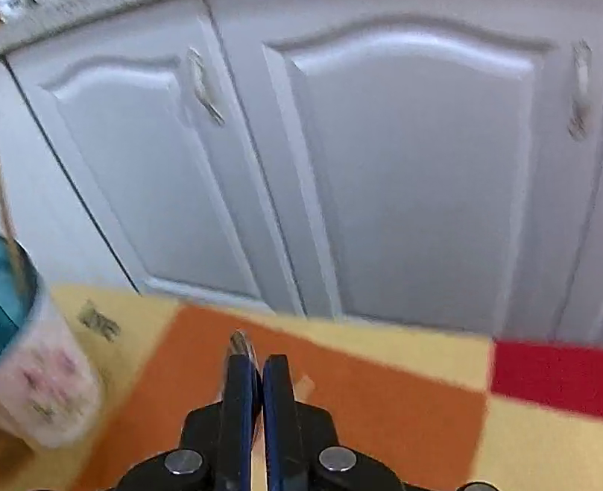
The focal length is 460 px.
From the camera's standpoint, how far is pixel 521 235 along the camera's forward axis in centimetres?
55.5

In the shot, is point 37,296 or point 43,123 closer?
point 37,296

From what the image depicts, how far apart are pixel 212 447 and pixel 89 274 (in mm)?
960

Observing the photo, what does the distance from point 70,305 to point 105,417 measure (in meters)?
0.153

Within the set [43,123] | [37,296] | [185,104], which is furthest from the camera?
[43,123]

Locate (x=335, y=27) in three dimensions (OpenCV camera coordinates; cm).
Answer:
(4.2, -23.4, 45.7)

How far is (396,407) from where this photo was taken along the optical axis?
28.9cm

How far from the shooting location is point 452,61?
43.7 centimetres

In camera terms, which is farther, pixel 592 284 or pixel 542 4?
pixel 592 284

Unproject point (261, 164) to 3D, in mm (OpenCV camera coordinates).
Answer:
(-55, -114, 642)

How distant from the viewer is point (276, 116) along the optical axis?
573mm

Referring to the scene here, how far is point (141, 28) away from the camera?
0.533 m

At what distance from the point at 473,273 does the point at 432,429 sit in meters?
0.407

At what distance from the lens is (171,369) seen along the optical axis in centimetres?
34.6

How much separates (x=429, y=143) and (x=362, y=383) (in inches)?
12.56

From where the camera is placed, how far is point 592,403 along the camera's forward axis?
25.2 cm

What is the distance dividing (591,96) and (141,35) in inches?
21.66

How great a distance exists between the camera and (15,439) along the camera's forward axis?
314mm

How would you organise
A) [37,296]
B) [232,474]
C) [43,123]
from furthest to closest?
[43,123]
[37,296]
[232,474]

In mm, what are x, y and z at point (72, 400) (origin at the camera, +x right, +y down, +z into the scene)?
(-167, 115, 297)

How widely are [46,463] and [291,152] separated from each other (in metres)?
0.470

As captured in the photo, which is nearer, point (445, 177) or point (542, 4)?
point (542, 4)

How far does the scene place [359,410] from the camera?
0.959ft
